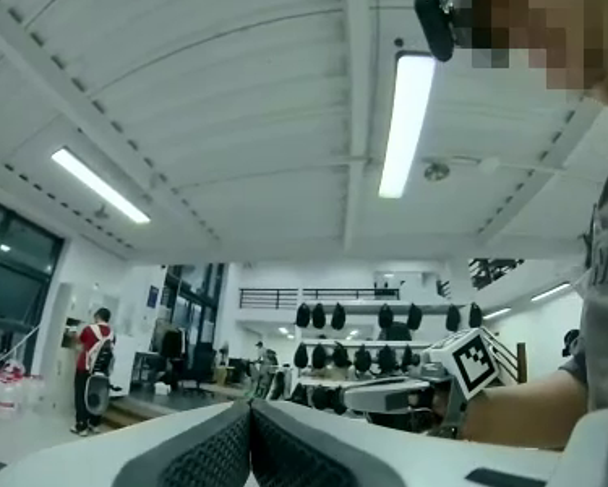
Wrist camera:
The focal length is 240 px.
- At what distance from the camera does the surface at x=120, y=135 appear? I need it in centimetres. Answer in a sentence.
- The surface at x=120, y=135 is at a depth of 174.3 centimetres.
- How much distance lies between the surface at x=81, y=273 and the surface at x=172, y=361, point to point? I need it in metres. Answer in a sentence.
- The distance of the surface at x=81, y=273 from the surface at x=172, y=361 is about 2.725 metres.
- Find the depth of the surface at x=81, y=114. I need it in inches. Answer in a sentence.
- The depth of the surface at x=81, y=114 is 52.1 inches.
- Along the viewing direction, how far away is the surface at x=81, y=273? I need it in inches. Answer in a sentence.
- The z-distance from the camera to the surface at x=81, y=273 is 110.2 inches.
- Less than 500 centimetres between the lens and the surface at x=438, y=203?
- Yes.
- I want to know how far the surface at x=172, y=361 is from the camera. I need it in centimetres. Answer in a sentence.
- In camera coordinates, the surface at x=172, y=361 has a depth of 434.4 centimetres.
